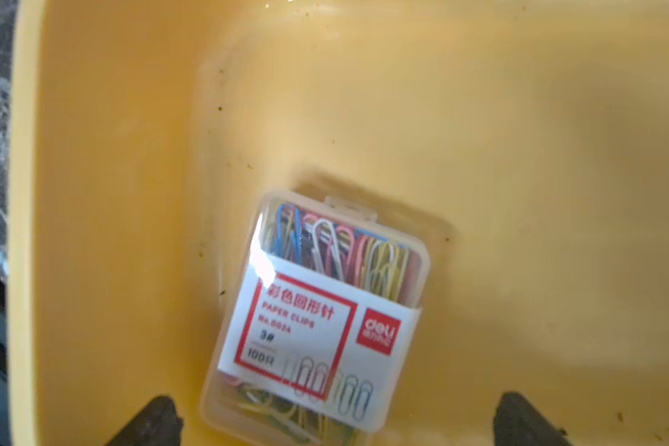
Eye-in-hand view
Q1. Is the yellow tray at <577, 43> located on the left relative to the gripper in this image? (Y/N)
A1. N.

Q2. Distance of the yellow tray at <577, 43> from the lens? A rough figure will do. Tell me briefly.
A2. It's 13 centimetres away.

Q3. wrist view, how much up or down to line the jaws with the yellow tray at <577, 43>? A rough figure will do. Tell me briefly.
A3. Offset is 7 centimetres up.

